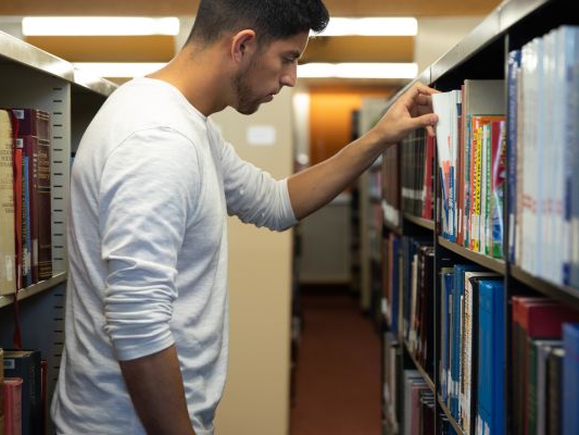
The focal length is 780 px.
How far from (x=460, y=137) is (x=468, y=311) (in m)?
0.36

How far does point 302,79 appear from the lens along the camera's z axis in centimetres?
938

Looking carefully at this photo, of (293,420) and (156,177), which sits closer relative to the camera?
(156,177)

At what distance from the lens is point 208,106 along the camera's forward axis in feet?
5.40

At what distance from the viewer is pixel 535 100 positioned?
1.05m

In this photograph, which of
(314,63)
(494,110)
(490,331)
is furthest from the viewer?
(314,63)

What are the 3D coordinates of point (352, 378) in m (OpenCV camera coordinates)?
(0.43, 1.11, 5.36)

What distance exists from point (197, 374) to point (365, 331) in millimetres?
5645

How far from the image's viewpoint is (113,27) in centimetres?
514

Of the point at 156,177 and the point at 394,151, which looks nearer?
the point at 156,177

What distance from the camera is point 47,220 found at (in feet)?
6.20

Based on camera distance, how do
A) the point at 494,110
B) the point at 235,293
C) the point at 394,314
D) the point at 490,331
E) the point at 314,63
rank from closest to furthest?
the point at 490,331 → the point at 494,110 → the point at 394,314 → the point at 235,293 → the point at 314,63

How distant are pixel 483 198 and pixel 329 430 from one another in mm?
3002

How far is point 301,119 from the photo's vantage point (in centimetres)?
1062

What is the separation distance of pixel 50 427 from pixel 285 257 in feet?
6.20

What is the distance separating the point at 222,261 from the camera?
1.59m

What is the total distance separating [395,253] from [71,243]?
1.55m

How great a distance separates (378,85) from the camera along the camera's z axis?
10.1 metres

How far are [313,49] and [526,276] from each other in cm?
554

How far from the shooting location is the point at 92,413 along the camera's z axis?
1.49m

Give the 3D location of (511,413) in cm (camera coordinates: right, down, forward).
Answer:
(35, 31, 122)

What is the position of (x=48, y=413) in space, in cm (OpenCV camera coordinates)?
(-60, 49, 198)

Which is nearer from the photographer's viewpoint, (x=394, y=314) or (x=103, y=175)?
(x=103, y=175)
